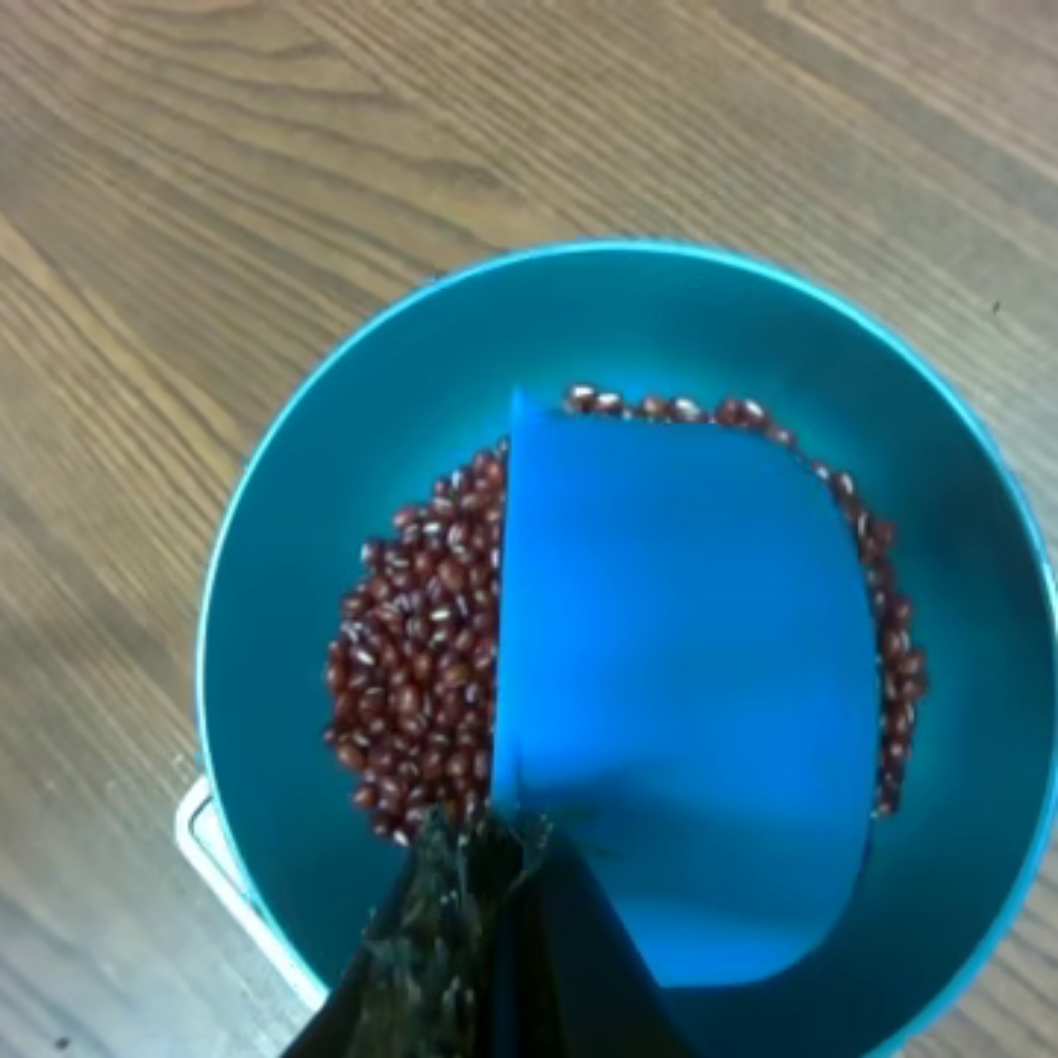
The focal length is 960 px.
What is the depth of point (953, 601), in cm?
19.5
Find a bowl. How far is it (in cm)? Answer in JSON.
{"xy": [636, 318], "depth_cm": 20.9}
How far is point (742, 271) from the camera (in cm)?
17.9
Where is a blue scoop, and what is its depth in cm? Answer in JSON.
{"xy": [689, 633], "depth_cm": 10.9}
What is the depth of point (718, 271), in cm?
18.2
